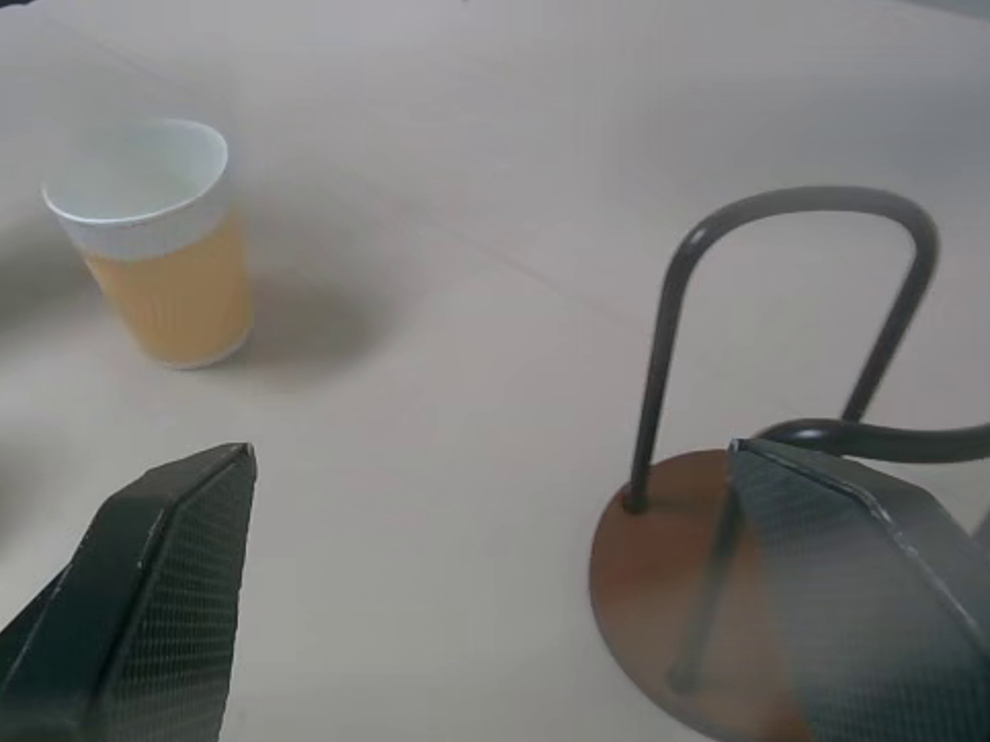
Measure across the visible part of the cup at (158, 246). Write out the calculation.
Real span ~ 6.3 cm
Edges: (100, 284), (230, 201)
Apparent span = sqrt((230 - 100)**2 + (284 - 201)**2) = 154 px
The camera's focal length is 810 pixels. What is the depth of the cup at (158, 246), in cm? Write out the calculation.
Depth = focal length * real span / apparent span = 810 * 6.3 / 154 = 33.1 cm
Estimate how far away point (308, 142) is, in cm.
48.1
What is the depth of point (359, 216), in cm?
42.6
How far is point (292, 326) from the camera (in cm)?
37.2
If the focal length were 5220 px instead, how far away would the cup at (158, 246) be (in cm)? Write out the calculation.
Depth = focal length * real span / apparent span = 5220 * 6.3 / 154 = 213.5 cm
